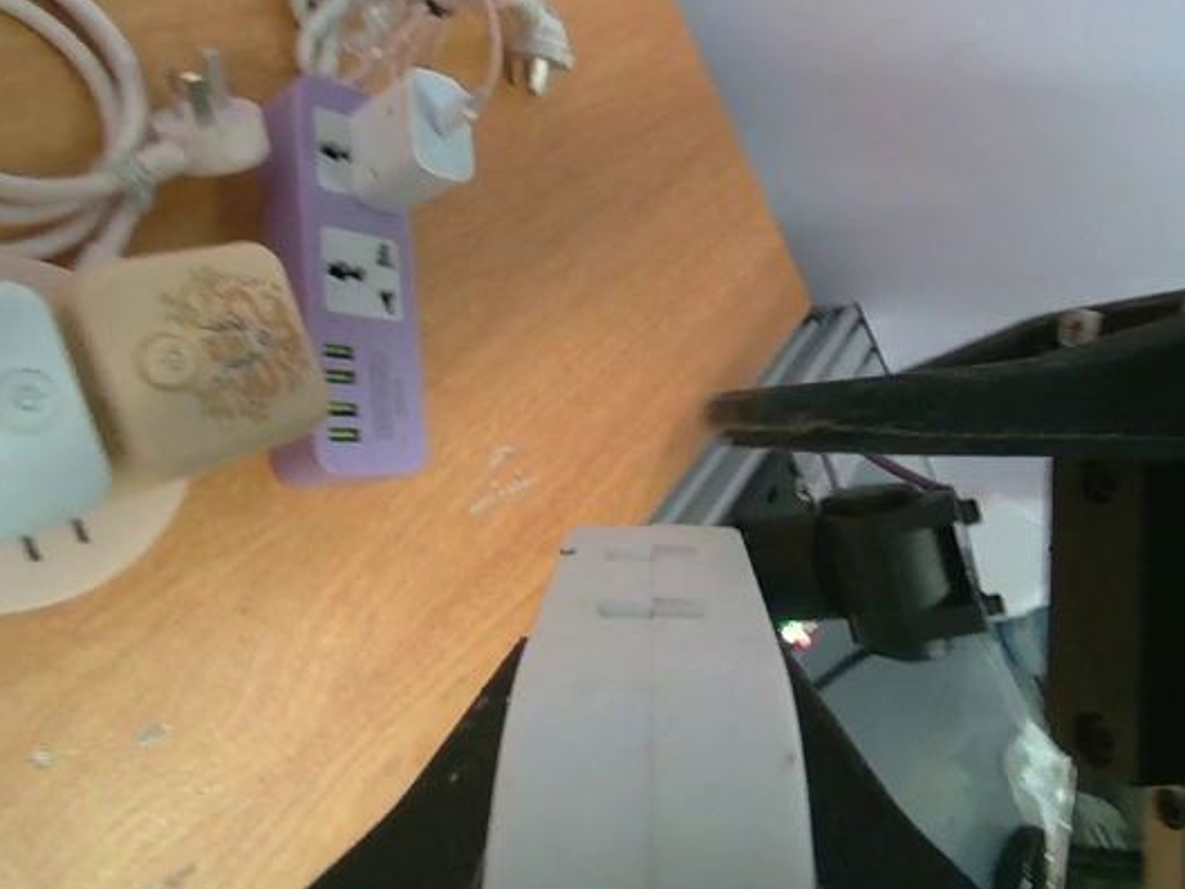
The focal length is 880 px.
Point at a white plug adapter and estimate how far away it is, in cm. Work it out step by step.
Pixel: (413, 146)
Edges: (408, 75), (415, 207)
Size in the image = sqrt((415 - 408)^2 + (207 - 75)^2) = 132 px
True size: about 5.0 cm
Distance from the camera = focal length * true size / size in the image = 880 * 5.0 / 132 = 33.3 cm
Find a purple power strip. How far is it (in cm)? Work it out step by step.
Pixel: (343, 249)
Edges: (334, 82), (349, 478)
Size in the image = sqrt((349 - 334)^2 + (478 - 82)^2) = 396 px
True size: about 15.7 cm
Distance from the camera = focal length * true size / size in the image = 880 * 15.7 / 396 = 34.9 cm
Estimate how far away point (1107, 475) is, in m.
0.135
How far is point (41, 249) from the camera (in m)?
0.273
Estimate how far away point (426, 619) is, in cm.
36.4
